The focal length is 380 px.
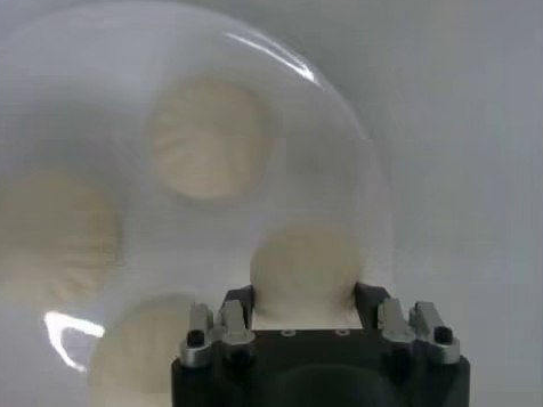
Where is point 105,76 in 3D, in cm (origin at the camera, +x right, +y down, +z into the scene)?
(-10.4, -8.0, 24.1)

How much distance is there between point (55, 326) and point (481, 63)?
39.1 cm

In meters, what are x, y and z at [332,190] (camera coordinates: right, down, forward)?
(0.045, -0.009, 0.274)

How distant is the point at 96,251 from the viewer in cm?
25.0

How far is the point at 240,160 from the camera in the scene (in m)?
0.27

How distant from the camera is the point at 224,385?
133 millimetres

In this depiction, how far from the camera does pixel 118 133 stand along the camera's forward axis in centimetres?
25.0

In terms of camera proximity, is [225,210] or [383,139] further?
[383,139]

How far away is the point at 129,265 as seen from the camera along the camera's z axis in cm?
25.5

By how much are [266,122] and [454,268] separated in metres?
0.21

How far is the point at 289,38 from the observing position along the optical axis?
28.4 centimetres

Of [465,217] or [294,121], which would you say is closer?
[294,121]

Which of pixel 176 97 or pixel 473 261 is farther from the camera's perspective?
pixel 473 261

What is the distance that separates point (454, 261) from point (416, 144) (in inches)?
4.24

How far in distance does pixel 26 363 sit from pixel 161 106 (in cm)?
18.5

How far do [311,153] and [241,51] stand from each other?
8.4 cm

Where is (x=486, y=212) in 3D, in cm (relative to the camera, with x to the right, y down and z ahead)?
(19.3, 0.8, 32.6)

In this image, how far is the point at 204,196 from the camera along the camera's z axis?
0.870ft

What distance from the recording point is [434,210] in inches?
12.34

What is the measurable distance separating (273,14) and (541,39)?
25.6 centimetres

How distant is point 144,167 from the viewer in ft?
0.84
